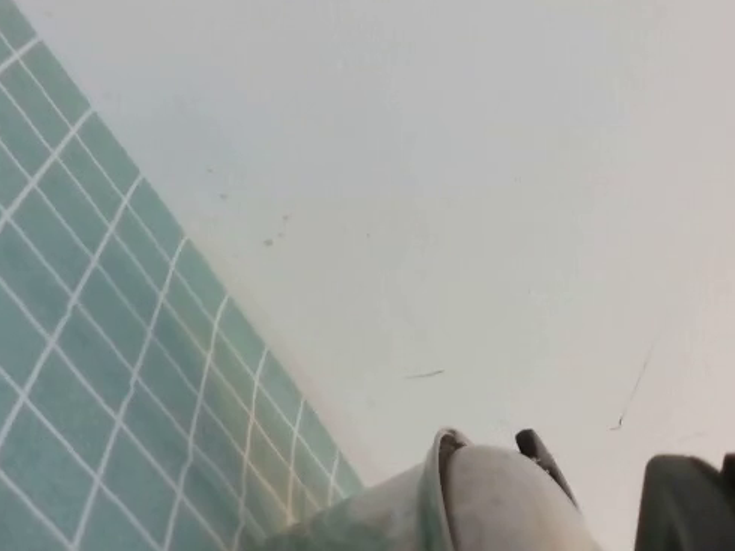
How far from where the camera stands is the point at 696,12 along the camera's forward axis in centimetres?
54.9

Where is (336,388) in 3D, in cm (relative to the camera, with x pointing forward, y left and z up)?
(68.8, 2.4, -8.7)

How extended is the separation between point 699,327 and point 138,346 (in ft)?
1.304

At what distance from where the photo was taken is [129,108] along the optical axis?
589mm

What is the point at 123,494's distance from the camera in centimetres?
40.7

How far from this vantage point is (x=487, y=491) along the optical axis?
374 mm

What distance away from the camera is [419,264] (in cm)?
64.0

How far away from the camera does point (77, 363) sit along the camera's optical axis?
0.425 meters

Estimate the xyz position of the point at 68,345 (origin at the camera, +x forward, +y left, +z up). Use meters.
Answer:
(0.425, 0.141, -0.033)

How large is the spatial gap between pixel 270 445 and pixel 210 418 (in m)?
0.074

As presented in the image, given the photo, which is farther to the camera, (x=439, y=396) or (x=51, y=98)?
(x=439, y=396)

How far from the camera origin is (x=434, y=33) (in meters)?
0.565

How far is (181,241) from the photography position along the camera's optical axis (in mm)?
618

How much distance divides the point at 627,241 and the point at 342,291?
20.2cm

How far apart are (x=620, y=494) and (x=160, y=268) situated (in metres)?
0.412

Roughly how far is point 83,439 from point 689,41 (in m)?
0.417

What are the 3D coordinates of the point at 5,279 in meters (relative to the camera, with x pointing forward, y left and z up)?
(0.405, 0.162, -0.002)

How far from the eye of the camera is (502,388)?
2.248ft

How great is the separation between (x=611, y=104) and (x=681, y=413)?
0.836 feet

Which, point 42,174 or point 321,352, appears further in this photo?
point 321,352
